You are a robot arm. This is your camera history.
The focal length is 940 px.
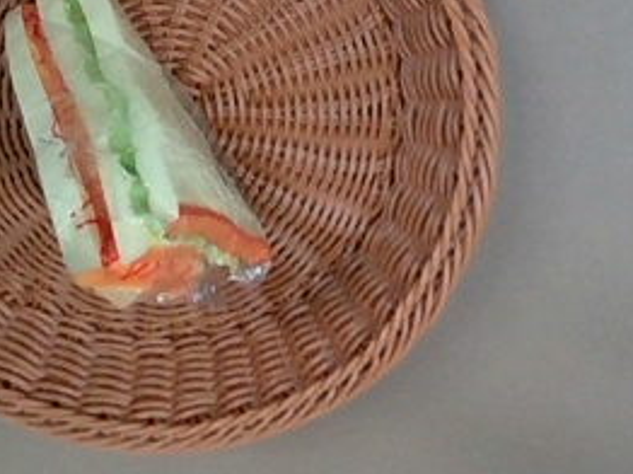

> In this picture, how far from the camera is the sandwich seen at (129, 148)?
Roughly 33.1 cm.
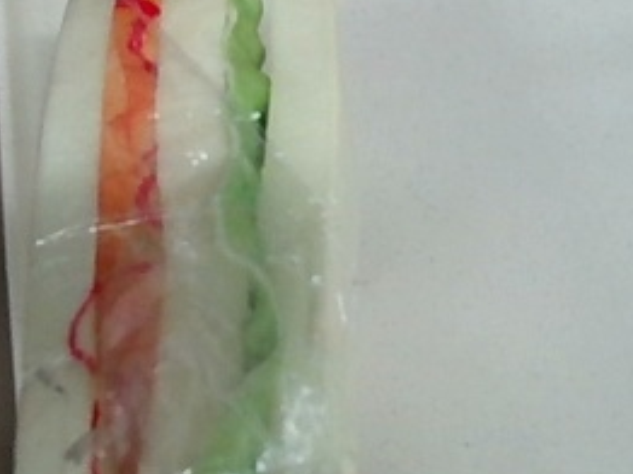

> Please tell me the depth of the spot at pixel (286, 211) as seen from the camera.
Roughly 14.6 cm.
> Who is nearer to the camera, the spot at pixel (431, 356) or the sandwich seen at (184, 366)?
The sandwich seen at (184, 366).
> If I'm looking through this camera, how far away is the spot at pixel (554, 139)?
Roughly 25.0 cm.
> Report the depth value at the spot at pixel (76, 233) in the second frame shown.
Roughly 14.2 cm.
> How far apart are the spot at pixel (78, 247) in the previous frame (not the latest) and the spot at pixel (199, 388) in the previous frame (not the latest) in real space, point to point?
Roughly 13.7 cm.
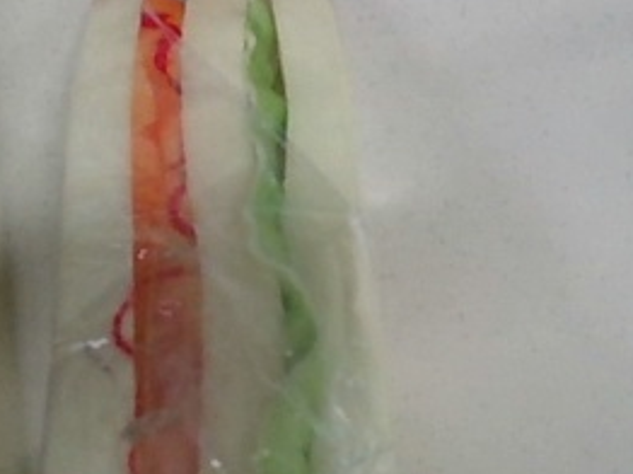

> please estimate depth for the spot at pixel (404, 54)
Roughly 19.9 cm.
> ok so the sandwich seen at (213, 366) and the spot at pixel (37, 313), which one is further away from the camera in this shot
The spot at pixel (37, 313).
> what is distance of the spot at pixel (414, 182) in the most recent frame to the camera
Roughly 20.3 cm.
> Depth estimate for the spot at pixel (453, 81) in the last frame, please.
Roughly 20.0 cm.
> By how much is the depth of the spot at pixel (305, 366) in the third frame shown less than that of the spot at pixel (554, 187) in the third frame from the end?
28.8 cm.
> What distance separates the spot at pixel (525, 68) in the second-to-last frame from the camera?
Roughly 24.7 cm.
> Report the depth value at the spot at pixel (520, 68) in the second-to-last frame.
Roughly 24.7 cm.
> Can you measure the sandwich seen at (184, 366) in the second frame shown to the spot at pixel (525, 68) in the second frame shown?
Roughly 15.3 cm.
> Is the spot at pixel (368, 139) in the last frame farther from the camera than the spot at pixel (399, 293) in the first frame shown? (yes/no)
No.
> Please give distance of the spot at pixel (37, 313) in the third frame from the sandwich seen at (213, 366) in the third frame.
Roughly 7.0 cm.
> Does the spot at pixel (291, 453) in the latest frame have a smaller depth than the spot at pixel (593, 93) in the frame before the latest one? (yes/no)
Yes.
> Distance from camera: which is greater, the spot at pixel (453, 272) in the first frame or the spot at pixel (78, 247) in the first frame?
The spot at pixel (453, 272) in the first frame.
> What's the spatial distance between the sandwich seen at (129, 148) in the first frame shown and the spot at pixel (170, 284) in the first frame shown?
Roughly 5.5 cm.
